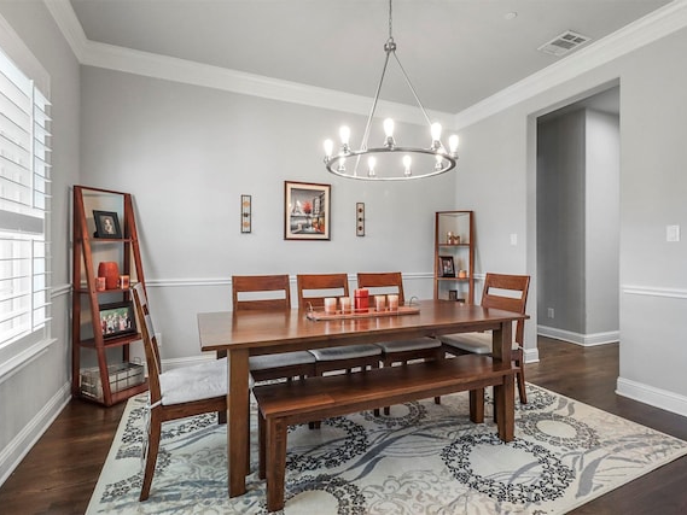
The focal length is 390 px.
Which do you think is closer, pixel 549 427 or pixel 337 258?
pixel 549 427

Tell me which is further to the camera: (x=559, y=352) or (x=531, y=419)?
(x=559, y=352)

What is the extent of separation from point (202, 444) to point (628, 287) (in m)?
3.27

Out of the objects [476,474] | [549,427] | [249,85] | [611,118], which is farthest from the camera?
[611,118]

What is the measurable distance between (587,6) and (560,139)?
256 cm

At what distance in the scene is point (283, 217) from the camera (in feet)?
13.1

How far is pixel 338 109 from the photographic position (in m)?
4.23

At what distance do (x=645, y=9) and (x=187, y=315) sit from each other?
4.34 metres

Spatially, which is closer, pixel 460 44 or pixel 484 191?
pixel 460 44

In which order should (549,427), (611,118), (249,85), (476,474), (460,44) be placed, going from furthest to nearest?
(611,118) > (249,85) > (460,44) > (549,427) > (476,474)

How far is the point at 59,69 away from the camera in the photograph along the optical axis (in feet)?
9.23

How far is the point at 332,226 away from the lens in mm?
4223

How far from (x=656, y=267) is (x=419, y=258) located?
230 centimetres

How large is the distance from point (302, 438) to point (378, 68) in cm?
314

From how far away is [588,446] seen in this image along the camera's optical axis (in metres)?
2.22

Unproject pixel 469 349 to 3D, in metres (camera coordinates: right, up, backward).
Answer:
(0.89, -0.65, -2.74)

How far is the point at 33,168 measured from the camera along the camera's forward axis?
2.37 meters

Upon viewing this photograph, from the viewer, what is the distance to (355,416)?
2.68 m

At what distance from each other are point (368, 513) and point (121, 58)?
3.84 m

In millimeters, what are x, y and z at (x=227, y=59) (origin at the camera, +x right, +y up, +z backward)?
(-1025, 1757, -3503)

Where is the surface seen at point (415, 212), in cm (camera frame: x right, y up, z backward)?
(87, 53, -464)

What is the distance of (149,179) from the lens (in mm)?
3522

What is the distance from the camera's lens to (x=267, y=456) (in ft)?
5.68
